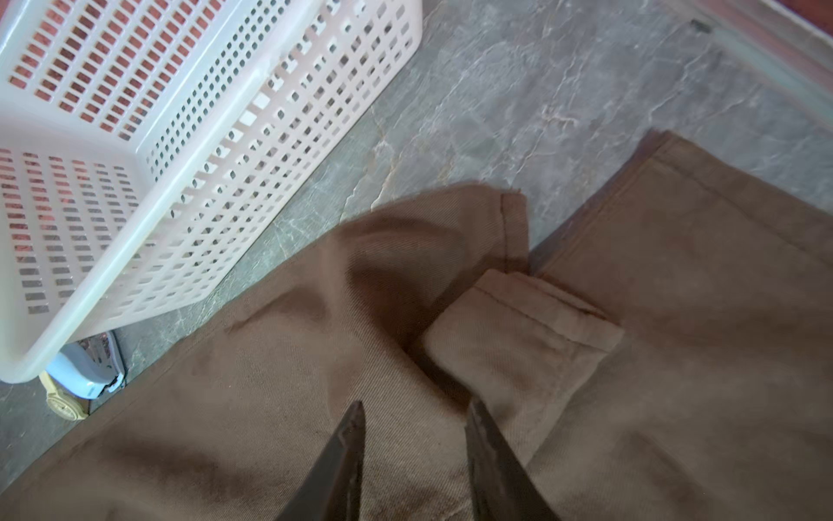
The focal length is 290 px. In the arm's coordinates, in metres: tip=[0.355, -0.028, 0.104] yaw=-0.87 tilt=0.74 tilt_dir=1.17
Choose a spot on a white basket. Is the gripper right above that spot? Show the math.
White basket: at (175, 111)
Where the gripper would land: (464, 369)
Gap right in the picture ≈ -0.283 m
Gap up in the picture ≈ 0.222 m
Picture right, in the arm's axes = (cos(yaw), sin(yaw)) = (cos(-0.87), sin(-0.87)) = (0.645, -0.764)
Picture up, in the arm's axes = (-sin(yaw), cos(yaw)) = (0.764, 0.645)
Move = gap right × picture right + gap up × picture up = -0.283 × (0.645, -0.764) + 0.222 × (0.764, 0.645) = (-0.013, 0.359) m
Goal = tip + move = (0.355, -0.028) + (-0.013, 0.359) = (0.342, 0.331) m
Length of the move = √((-0.013)² + 0.359²) = 0.359 m
Lined up (within 0.02 m)? 0.359 ≥ 0.02, so no
